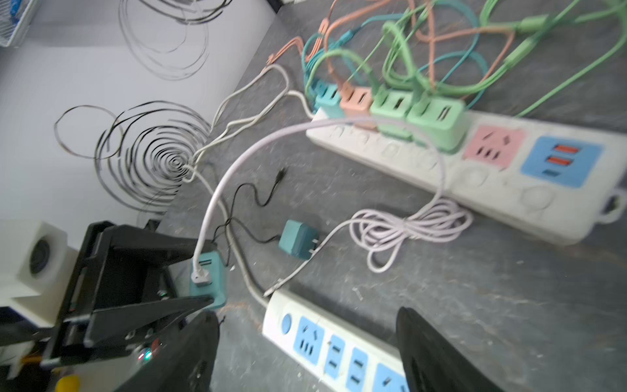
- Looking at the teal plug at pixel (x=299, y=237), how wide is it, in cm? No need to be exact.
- 5 cm
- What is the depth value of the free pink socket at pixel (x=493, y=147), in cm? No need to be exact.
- 19 cm
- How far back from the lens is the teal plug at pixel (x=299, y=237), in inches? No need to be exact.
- 11 in
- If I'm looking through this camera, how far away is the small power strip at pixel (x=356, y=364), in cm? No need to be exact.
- 20 cm
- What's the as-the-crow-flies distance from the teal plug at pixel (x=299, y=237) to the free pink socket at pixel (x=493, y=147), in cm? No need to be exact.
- 22 cm
